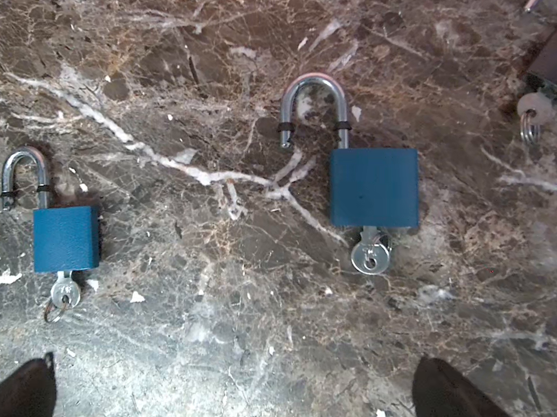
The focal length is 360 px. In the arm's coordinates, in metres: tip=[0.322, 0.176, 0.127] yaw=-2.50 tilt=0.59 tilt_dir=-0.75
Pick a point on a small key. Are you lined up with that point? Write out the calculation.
Small key: pixel (371, 252)
Spot straight below the gripper: (252, 289)
Offset right in the picture ≈ 0.064 m
Offset up in the picture ≈ 0.021 m
Picture right, in the arm's axes = (cos(yaw), sin(yaw)) = (cos(-2.50), sin(-2.50)) = (-0.801, -0.598)
Picture up, in the arm's axes = (-sin(yaw), cos(yaw)) = (0.598, -0.801)
Move = offset right × picture right + offset up × picture up = 0.064 × (-0.801, -0.598) + 0.021 × (0.598, -0.801) = (-0.039, -0.055) m
Target = tip + move = (0.322, 0.176) + (-0.039, -0.055) = (0.283, 0.121) m
Length of the move = √((-0.039)² + (-0.055)²) = 0.067 m
Lined up (within 0.02 m)? 0.067 ≥ 0.02, so no
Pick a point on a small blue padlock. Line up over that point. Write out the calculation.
Small blue padlock: pixel (374, 176)
Spot straight below the gripper: (252, 289)
Offset right in the picture ≈ 0.065 m
Offset up in the picture ≈ 0.057 m
Picture right, in the arm's axes = (cos(yaw), sin(yaw)) = (cos(-2.50), sin(-2.50)) = (-0.801, -0.598)
Picture up, in the arm's axes = (-sin(yaw), cos(yaw)) = (0.598, -0.801)
Move = offset right × picture right + offset up × picture up = 0.065 × (-0.801, -0.598) + 0.057 × (0.598, -0.801) = (-0.018, -0.085) m
Target = tip + move = (0.322, 0.176) + (-0.018, -0.085) = (0.304, 0.091) m
Length of the move = √((-0.018)² + (-0.085)²) = 0.087 m
Lined up already (within 0.02 m)? 0.087 ≥ 0.02, so no
